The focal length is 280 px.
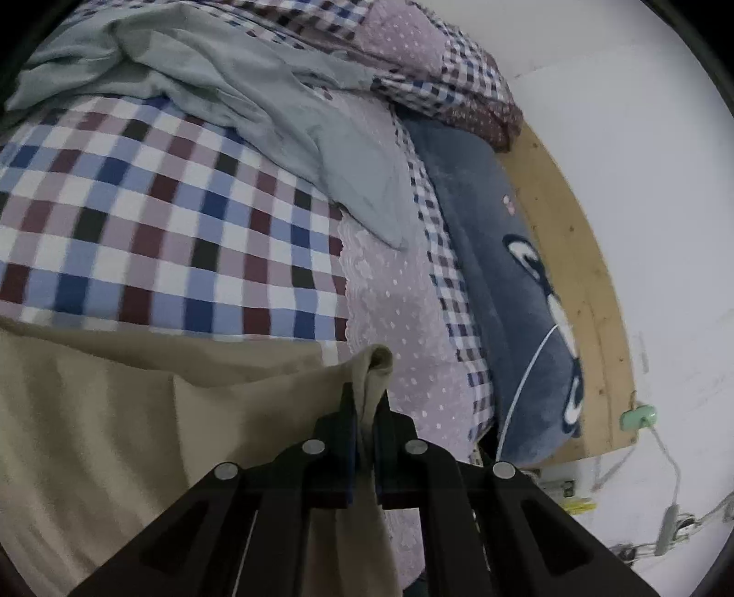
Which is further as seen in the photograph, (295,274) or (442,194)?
(442,194)

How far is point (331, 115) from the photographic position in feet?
1.198

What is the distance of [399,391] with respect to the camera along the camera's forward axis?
0.319 meters

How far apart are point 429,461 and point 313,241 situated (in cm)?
25.7

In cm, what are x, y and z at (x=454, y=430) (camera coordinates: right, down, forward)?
(13.3, 16.2, 36.7)

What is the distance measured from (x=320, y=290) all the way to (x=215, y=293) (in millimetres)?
108

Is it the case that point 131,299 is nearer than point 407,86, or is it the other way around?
point 131,299

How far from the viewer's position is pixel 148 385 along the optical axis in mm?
116

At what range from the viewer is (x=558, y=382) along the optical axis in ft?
1.406

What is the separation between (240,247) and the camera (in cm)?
21.7

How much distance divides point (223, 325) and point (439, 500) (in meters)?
0.185

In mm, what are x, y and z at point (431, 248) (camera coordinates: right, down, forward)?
(136, -134, 524)

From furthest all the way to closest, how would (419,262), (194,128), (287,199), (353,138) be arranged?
(419,262) → (353,138) → (287,199) → (194,128)

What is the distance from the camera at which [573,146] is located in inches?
26.75

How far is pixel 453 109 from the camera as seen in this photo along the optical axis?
1.951 ft

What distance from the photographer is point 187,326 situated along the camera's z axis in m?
0.168

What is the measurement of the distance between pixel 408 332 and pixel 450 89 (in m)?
0.646

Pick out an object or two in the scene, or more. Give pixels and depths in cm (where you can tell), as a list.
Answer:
- dotted lilac panel (395, 303): 37.1 cm
- white wall (642, 161)
- crumpled grey-green garment (257, 97): 22.2 cm
- checked bedspread (138, 230): 14.3 cm
- dark blue pillow (500, 285): 52.0 cm
- beige garment (115, 423)
